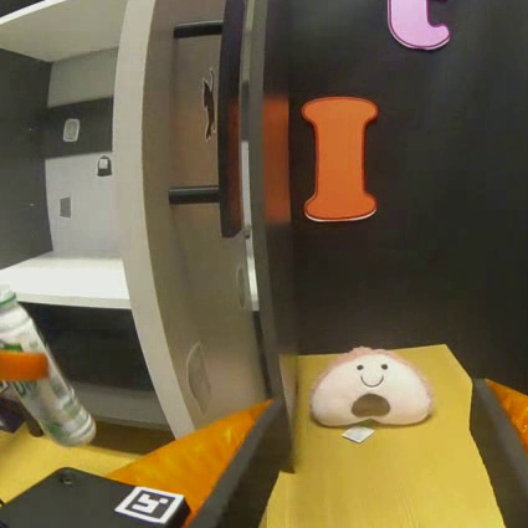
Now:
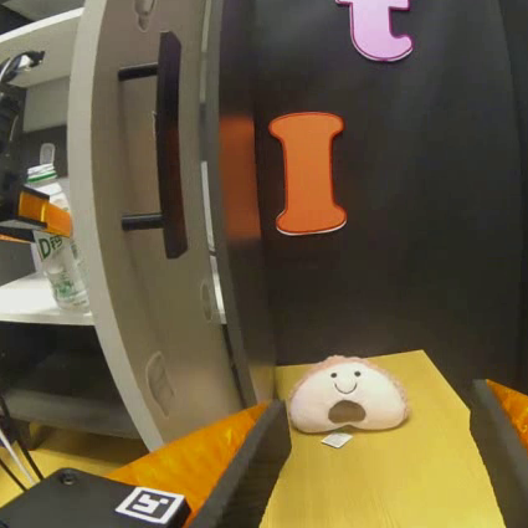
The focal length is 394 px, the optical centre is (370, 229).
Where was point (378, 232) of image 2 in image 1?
[408, 223]
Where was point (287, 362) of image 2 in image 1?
[311, 352]
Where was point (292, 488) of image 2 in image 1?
[311, 485]
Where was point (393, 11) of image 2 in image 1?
[430, 0]
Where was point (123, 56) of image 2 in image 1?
[182, 14]
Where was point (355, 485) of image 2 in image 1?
[376, 481]
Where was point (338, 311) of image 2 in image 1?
[363, 301]
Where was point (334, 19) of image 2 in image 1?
[371, 5]
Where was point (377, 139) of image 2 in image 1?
[410, 128]
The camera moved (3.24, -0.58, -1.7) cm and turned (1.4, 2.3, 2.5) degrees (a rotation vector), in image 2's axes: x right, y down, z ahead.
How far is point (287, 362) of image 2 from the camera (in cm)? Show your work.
Match in image 1: (311, 352)
Lens distortion: too large to triangulate
Depth by eye ~ 89.1 cm
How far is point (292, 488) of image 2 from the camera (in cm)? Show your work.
Match in image 1: (311, 485)
Lens distortion: too large to triangulate
Depth by eye ~ 47.7 cm
